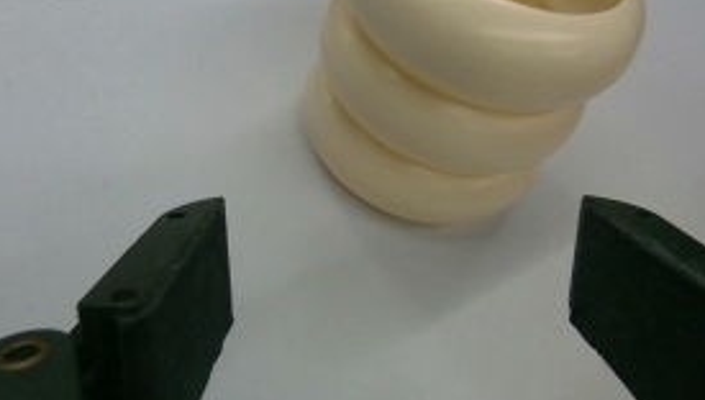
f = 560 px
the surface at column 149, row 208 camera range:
203 millimetres
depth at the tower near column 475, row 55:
157 millimetres
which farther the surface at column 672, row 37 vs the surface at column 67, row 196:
the surface at column 672, row 37
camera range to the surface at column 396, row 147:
193 millimetres
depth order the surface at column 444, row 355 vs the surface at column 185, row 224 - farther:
the surface at column 444, row 355
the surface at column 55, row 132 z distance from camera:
212 millimetres
